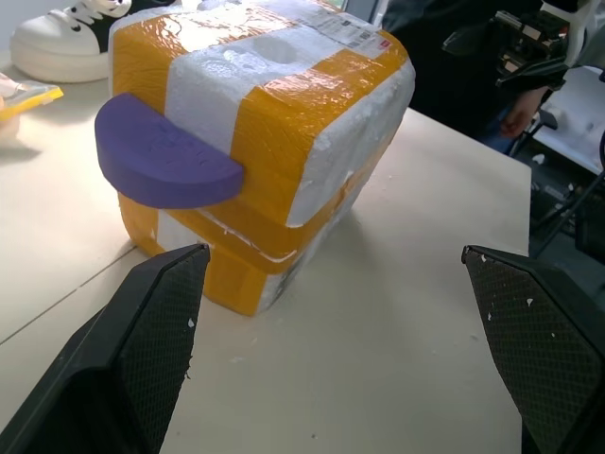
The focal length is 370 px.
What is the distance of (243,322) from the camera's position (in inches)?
12.49

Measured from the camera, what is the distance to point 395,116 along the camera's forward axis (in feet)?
1.01

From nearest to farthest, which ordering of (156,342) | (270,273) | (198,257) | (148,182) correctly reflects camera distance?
(156,342), (198,257), (148,182), (270,273)

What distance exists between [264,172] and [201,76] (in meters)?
0.06

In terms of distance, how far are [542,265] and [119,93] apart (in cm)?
24.3

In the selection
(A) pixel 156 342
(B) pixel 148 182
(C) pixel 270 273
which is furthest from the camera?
(C) pixel 270 273

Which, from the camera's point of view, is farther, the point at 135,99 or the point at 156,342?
the point at 135,99

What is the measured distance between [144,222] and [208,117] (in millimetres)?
136

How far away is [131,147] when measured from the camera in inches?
7.82

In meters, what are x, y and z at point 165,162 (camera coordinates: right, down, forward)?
(-0.073, -0.036, 0.198)

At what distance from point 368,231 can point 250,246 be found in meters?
0.22

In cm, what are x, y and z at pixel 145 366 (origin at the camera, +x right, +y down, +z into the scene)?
(-2.7, 2.4, 6.4)

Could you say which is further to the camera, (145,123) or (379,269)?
(379,269)

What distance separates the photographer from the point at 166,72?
204 millimetres

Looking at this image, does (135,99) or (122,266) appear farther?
(122,266)

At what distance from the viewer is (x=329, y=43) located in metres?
0.28

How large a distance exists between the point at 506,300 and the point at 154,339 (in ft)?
0.24

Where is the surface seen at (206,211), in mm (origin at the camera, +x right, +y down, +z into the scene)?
(-64, -12, 247)

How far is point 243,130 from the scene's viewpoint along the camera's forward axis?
19.8 cm

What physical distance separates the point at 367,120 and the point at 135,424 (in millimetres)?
211

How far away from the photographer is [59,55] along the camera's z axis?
452 millimetres

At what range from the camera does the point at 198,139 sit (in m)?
0.21

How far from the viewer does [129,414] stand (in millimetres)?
60
